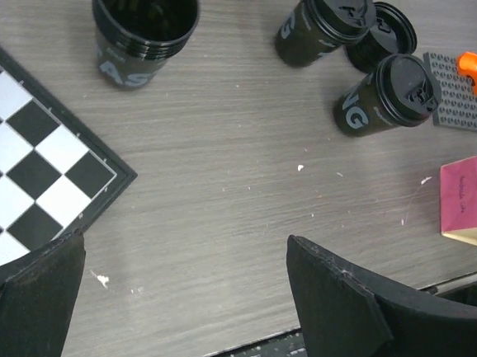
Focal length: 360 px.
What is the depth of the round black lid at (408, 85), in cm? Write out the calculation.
Real size: about 7.8 cm
Endpoints: (388, 61), (431, 112)
Size in the image = sqrt((431 - 388)^2 + (112 - 61)^2) = 67 px
Distance from the camera = focal length * real size / size in the image = 360 * 7.8 / 67 = 41.9 cm
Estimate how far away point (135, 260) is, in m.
0.37
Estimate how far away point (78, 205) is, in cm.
33.6
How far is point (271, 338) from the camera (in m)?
0.41
